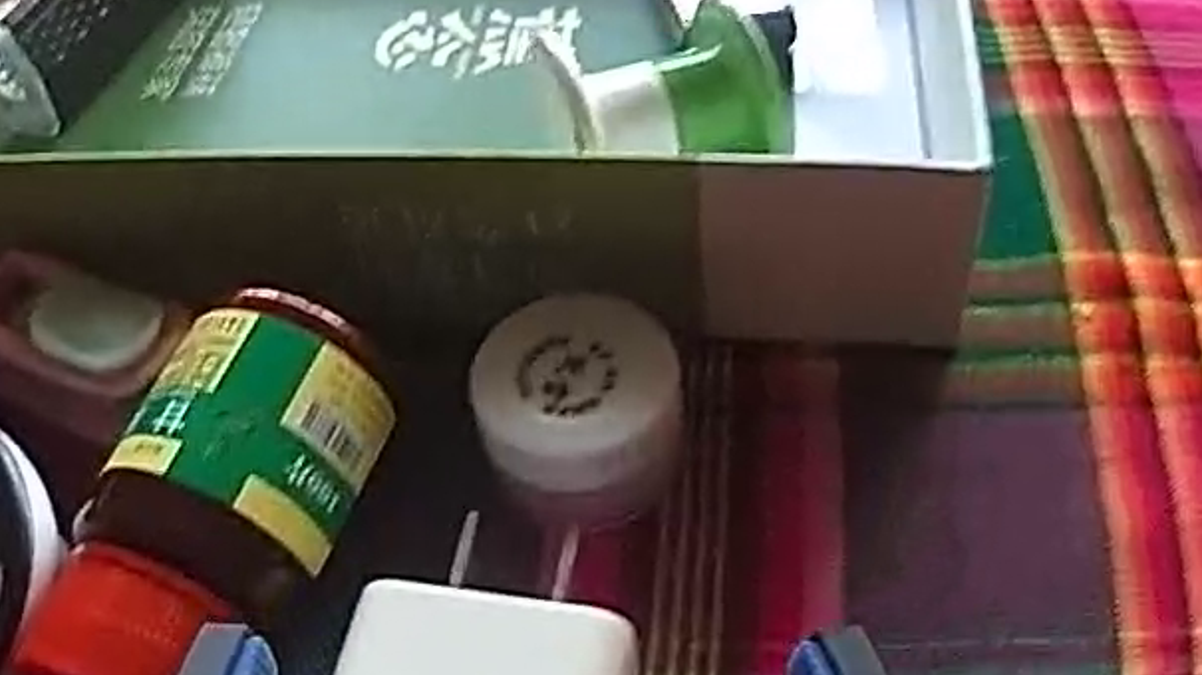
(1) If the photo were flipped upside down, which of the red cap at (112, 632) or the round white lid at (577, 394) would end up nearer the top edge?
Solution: The red cap.
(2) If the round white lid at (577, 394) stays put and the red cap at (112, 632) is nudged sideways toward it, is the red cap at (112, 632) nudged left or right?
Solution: Right.
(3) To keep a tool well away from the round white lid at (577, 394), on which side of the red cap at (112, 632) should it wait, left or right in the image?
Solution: Left.
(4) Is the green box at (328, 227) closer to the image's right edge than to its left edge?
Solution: No.
